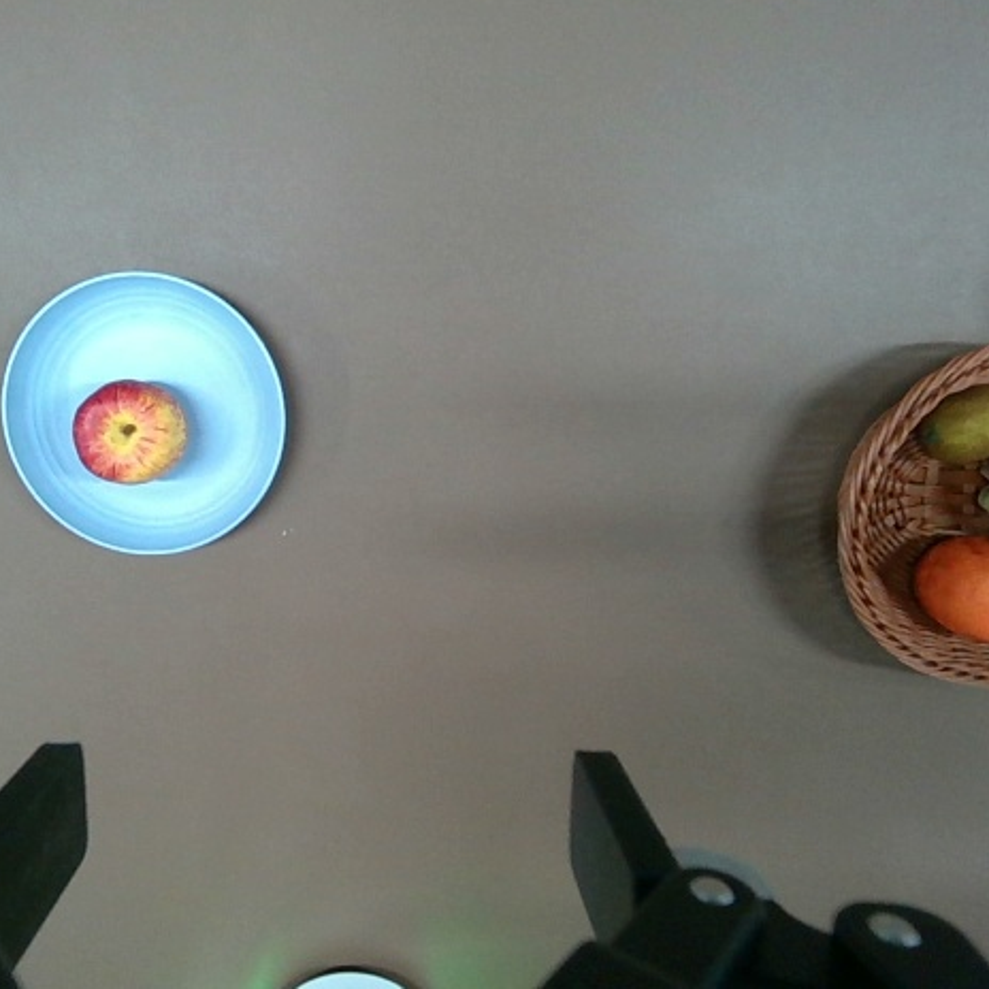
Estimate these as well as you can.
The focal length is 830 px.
To face the apple at (131, 423) head-on, the hand should translate 154 mm to the left and 70 mm up.
The along-axis distance from the fingertips to the apple at (131, 423) works out to 381 mm.
